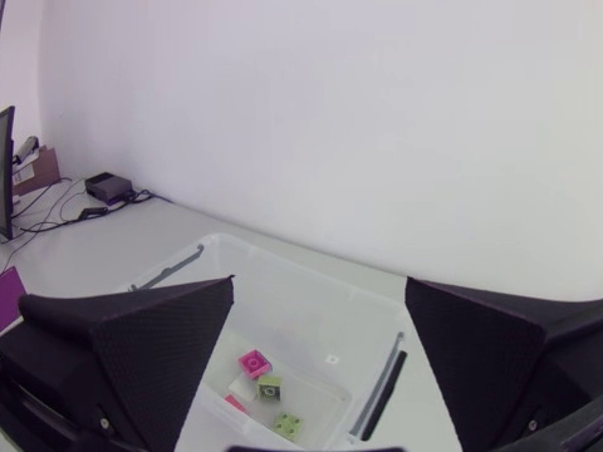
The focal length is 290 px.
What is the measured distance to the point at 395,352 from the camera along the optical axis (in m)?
0.24

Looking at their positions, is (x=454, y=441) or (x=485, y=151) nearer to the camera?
(x=454, y=441)

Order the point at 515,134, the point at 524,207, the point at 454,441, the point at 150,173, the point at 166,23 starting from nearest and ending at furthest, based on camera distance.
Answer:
the point at 454,441, the point at 515,134, the point at 524,207, the point at 166,23, the point at 150,173

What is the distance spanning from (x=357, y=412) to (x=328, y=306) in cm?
14.9

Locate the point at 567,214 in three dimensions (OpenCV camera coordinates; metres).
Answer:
(0.505, -0.015, 0.370)

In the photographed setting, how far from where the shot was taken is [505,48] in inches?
12.42

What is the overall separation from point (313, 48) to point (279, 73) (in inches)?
3.64

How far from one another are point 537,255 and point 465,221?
0.18 meters

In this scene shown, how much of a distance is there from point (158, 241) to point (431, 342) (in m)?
0.72

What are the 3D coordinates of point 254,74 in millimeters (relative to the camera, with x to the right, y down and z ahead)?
(-108, -329, 558)

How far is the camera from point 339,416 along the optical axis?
1.052 ft

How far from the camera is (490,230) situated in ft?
1.53

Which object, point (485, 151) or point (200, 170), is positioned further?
point (200, 170)

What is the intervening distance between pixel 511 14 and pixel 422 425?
65.9cm

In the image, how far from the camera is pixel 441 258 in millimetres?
543

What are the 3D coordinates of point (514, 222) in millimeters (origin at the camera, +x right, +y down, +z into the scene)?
(405, -1, 437)

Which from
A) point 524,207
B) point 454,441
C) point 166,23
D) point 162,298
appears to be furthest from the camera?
point 166,23

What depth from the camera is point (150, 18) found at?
0.61 meters

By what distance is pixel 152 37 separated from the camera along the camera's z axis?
641 millimetres

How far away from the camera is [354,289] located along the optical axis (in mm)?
297

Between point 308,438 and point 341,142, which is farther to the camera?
point 341,142

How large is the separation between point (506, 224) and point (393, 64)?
1.209 feet

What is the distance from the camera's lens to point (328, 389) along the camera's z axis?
359 millimetres
